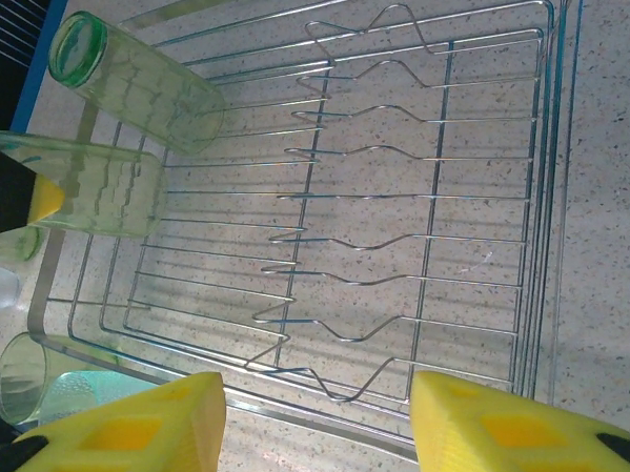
From the viewpoint of this shot, is the surface at <415, 87> under 0.2 m away? Return a boolean.
Answer: false
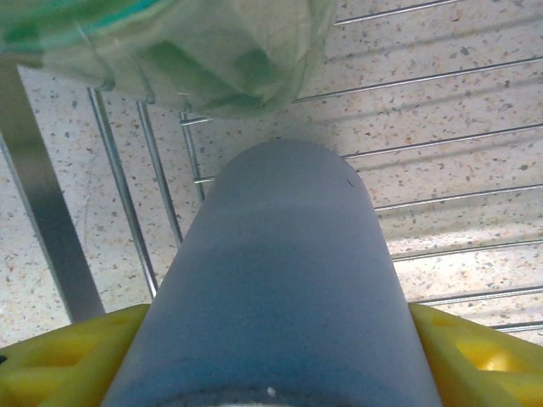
From the viewpoint of this shot, is the surface at <536, 288> under 0.48 m away? Return a boolean.
Answer: true
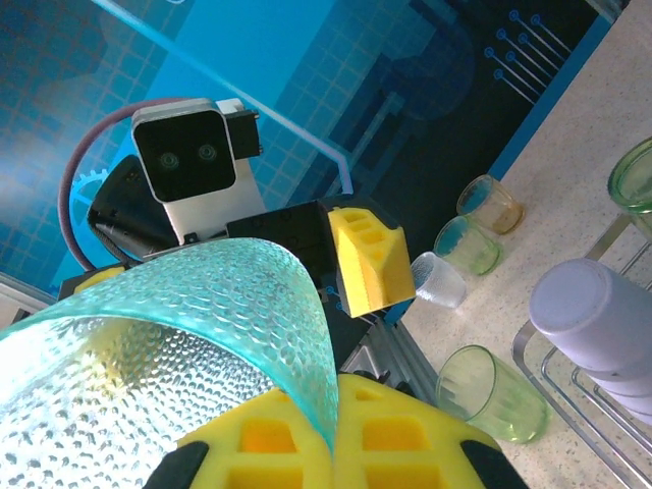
From the viewpoint of this shot, is the surface at <227, 103> under 0.1 m away? Return a boolean.
Answer: false
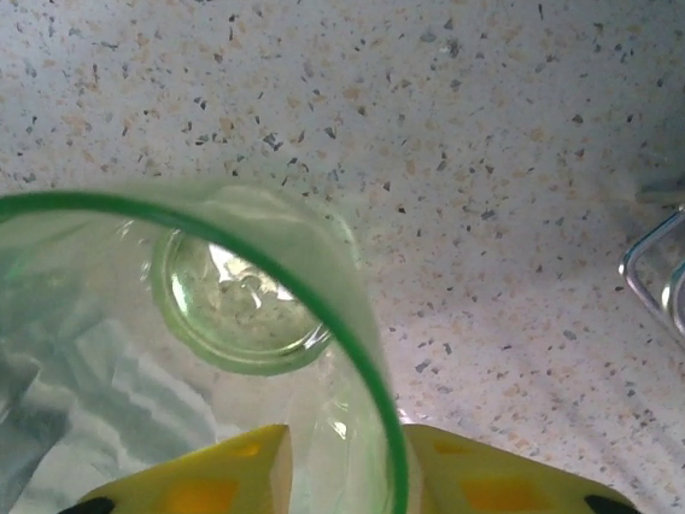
From the viewpoint of this shot, is the surface at <478, 479> under 0.1 m away? Return a boolean.
Answer: true
